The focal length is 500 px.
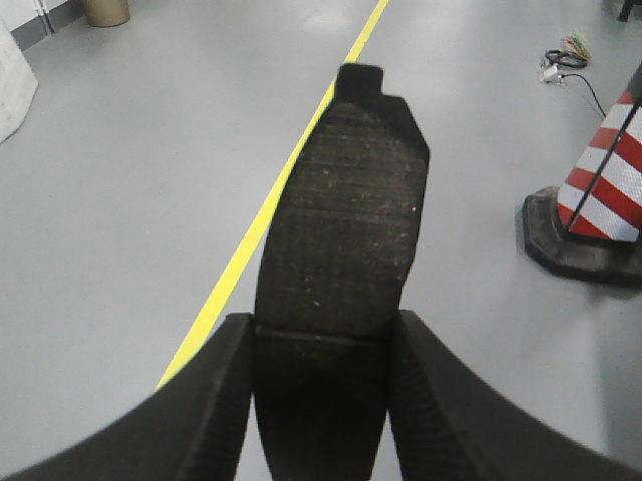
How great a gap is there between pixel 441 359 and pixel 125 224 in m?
1.67

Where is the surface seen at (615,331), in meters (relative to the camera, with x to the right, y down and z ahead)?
(0.786, 0.282, 1.320)

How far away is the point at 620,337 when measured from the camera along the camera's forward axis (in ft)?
4.29

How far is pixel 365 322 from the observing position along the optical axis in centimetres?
11.9

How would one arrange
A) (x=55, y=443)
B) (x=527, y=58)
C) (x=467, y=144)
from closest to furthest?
(x=55, y=443), (x=467, y=144), (x=527, y=58)

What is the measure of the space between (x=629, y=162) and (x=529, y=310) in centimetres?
46.7

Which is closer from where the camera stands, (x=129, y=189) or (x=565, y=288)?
(x=565, y=288)

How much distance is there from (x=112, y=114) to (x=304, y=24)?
1290mm

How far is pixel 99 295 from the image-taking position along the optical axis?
1.42 meters

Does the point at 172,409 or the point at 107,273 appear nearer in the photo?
the point at 172,409

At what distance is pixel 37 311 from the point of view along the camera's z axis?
4.506 ft

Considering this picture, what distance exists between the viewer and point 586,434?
1.12 m

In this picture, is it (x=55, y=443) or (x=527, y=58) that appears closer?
(x=55, y=443)

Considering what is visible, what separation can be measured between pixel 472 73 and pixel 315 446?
254.0 centimetres

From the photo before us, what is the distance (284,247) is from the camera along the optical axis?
4.66 inches

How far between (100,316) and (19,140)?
1.06m

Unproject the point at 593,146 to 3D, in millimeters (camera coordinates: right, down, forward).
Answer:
(770, -220, 1399)

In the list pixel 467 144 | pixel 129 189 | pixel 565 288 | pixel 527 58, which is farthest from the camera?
pixel 527 58

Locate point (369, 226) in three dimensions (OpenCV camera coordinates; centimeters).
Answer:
(1.2, 0.0, 11.6)

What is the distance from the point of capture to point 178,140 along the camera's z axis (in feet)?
6.56

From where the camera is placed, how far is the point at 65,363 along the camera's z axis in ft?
4.11

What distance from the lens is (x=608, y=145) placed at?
132.3 centimetres

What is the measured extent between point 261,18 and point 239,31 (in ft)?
0.71
